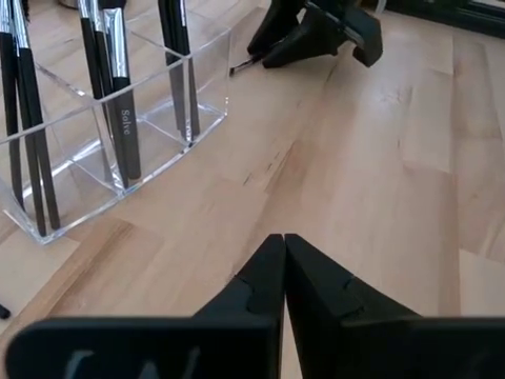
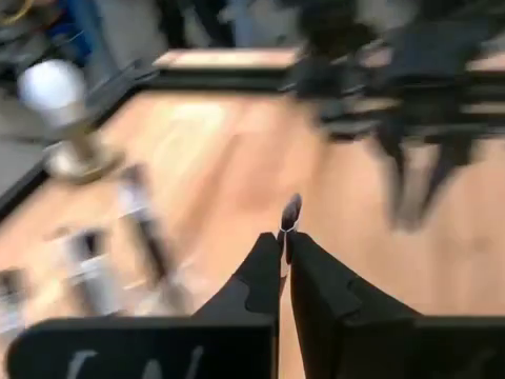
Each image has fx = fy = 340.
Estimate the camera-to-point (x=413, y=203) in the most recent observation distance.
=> 27.1 cm or so.
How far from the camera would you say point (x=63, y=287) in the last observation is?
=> Point (x=63, y=287) in the last observation sits about 36.0 cm away.
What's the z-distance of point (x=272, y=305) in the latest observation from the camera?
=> I'd say 6.4 cm.
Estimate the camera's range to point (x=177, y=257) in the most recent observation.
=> Roughly 37.0 cm from the viewpoint.
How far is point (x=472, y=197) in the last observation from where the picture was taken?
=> About 37.5 cm.
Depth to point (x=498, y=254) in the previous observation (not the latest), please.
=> 23.8 cm, roughly.
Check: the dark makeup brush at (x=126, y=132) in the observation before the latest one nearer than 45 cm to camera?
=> yes
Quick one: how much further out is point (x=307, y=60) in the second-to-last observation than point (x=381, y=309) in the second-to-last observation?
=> 33.6 cm farther.
